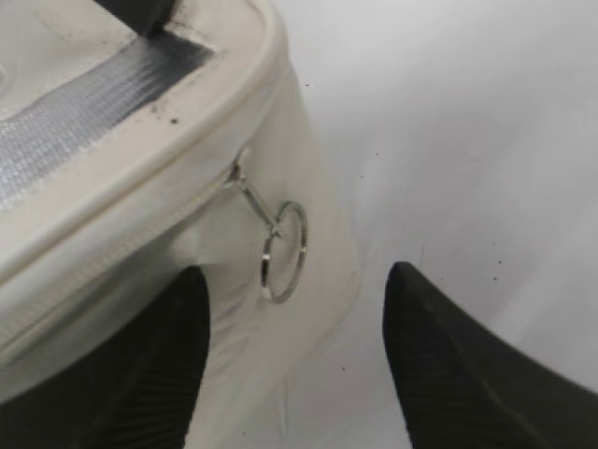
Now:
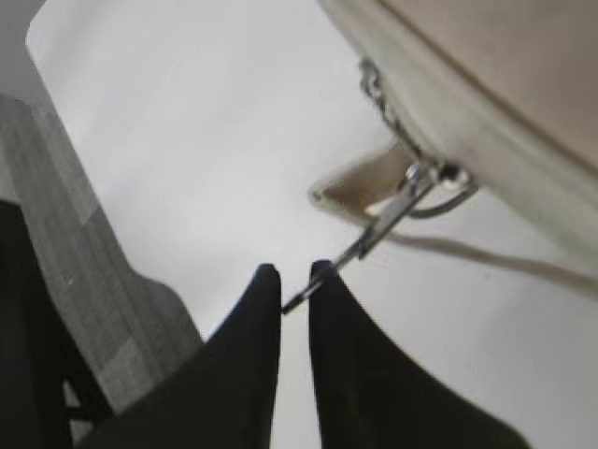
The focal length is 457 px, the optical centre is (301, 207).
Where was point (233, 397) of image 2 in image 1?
on the gripper
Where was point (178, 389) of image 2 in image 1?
on the gripper
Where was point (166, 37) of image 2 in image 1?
out of view
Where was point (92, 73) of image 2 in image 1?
out of view
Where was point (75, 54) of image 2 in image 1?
out of view
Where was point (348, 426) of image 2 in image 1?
on the gripper
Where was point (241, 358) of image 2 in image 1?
on the gripper
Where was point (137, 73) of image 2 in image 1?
out of view
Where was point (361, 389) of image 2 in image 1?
on the gripper
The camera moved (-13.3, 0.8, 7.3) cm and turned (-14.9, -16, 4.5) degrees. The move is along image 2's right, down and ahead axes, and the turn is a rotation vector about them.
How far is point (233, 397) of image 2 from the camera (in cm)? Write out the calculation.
Match in image 1: it moves with the camera, so can't triangulate
Depth ≈ 6.6 cm
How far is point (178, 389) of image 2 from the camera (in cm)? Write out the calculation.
Match in image 1: it moves with the camera, so can't triangulate
Depth ≈ 6.9 cm
